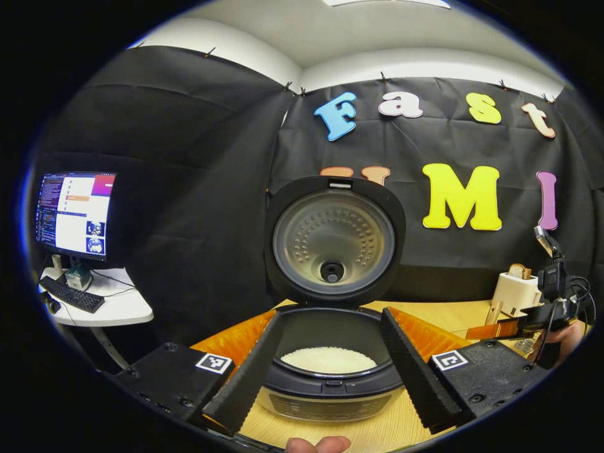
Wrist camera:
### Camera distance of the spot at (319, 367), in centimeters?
About 23.1 cm from the camera.

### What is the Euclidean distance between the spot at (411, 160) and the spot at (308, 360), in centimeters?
About 83.6 cm, straight-line.

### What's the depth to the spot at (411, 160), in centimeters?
Depth: 69.6 cm.

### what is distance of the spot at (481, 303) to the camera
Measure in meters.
The spot at (481, 303) sits about 0.490 m away.

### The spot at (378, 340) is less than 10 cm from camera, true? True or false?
false

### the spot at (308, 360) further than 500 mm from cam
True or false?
false

